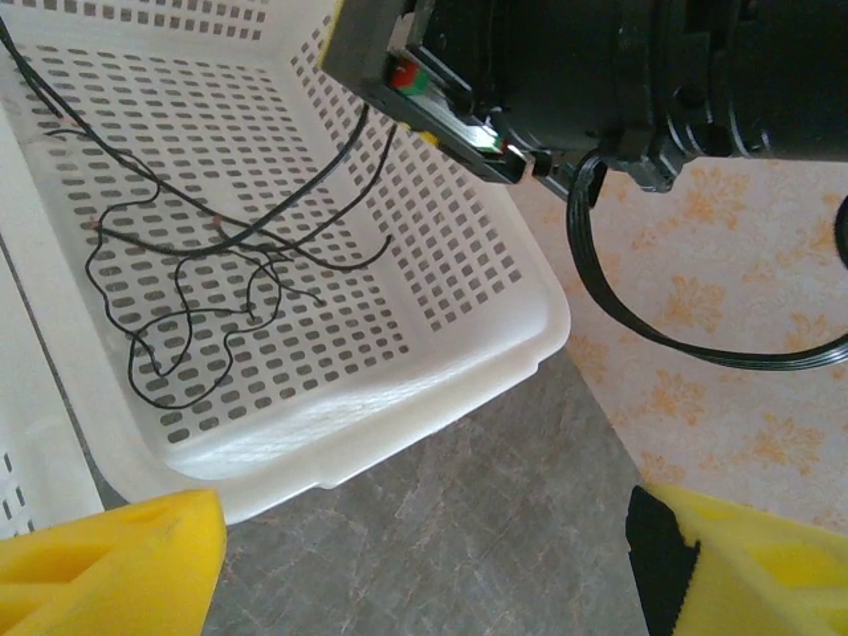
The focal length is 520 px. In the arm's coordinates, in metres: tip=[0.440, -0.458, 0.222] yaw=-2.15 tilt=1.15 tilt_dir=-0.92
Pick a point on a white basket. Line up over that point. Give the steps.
White basket: pixel (207, 86)
Spot straight below the gripper: (162, 600)
Error right in the image ≈ -0.054 m (as if seen from straight overhead; perspective puts the point's pixel right of the landing spot)
Error up in the image ≈ 0.317 m
Image right, in the arm's axes = (cos(yaw), sin(yaw)) = (cos(-2.15), sin(-2.15)) = (-0.547, -0.837)
Image up, in the arm's axes = (-sin(yaw), cos(yaw)) = (0.837, -0.547)
Move = error right × image right + error up × image up = -0.054 × (-0.547, -0.837) + 0.317 × (0.837, -0.547) = (0.295, -0.128) m
Goal = tip + move = (0.440, -0.458) + (0.295, -0.128) = (0.735, -0.586) m
Length of the move = √(0.295² + (-0.128)²) = 0.322 m
Lined up before moving (within 0.02 m)? 0.322 ≥ 0.02, so no
